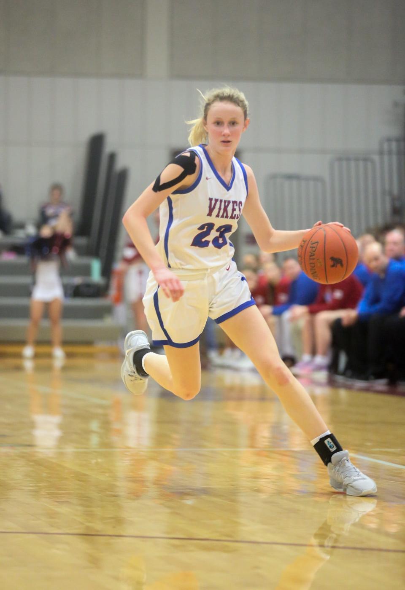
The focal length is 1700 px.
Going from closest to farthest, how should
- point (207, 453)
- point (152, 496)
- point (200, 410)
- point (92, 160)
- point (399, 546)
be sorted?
point (399, 546), point (152, 496), point (207, 453), point (200, 410), point (92, 160)

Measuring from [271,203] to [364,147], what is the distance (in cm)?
233

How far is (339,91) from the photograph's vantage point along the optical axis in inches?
1158

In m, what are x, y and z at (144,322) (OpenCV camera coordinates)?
(-0.79, 0.37, 23.27)

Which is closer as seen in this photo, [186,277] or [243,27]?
[186,277]

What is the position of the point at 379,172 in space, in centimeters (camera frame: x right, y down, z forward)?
(296, -205, 2847)

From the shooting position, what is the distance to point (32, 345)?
861 inches

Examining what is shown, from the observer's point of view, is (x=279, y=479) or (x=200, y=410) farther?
(x=200, y=410)

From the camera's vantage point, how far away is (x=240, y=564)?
14.0 ft

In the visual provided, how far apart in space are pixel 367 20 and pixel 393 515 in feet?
79.9

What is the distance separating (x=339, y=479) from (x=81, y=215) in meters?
22.8

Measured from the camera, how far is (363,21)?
29.0 metres

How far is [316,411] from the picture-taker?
243 inches

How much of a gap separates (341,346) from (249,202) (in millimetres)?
9869

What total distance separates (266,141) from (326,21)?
2.27 metres

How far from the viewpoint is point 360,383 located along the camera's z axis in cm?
1543

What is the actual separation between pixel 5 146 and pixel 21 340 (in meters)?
5.68

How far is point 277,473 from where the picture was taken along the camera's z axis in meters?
6.80

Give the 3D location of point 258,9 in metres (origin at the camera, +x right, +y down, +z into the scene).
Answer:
(0.94, -4.79, 28.64)

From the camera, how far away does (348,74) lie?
2928 cm

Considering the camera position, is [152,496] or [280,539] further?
[152,496]

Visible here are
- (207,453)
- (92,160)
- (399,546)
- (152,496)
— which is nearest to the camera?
(399,546)

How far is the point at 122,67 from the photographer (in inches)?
1125
